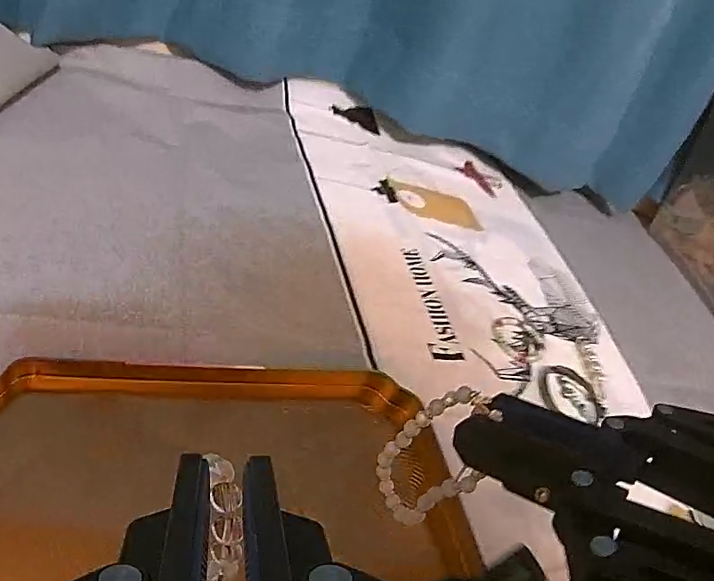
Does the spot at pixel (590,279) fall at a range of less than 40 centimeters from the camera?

no

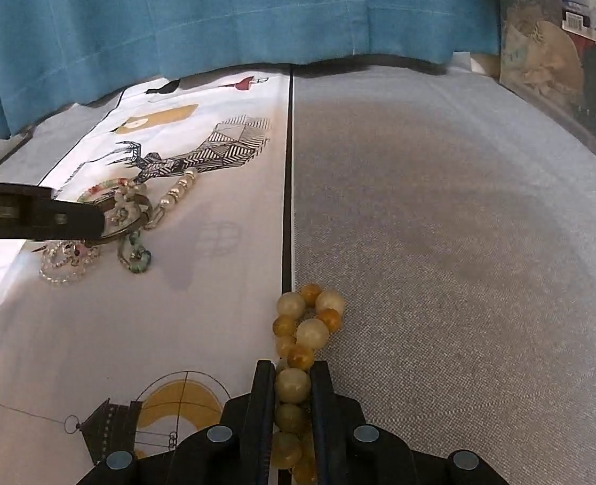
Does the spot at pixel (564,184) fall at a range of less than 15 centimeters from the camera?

no

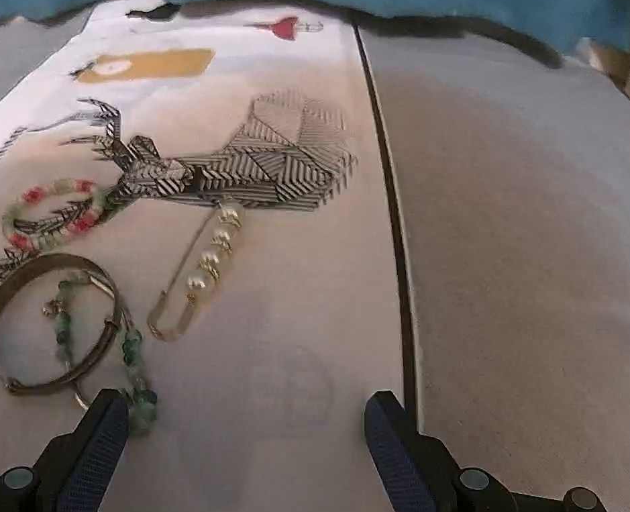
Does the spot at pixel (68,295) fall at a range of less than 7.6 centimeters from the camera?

no

